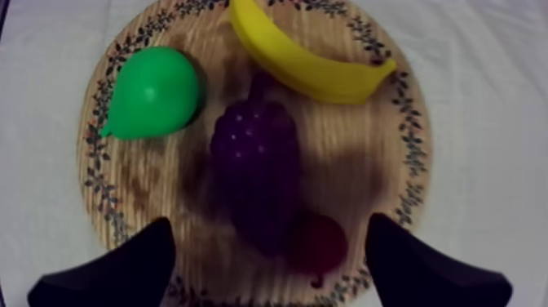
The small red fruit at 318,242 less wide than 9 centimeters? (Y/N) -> Y.
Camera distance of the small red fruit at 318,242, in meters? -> Approximately 0.215 meters.
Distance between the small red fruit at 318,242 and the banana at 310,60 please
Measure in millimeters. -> Approximately 130 millimeters.
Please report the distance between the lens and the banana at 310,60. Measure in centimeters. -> Approximately 22.4 centimeters.
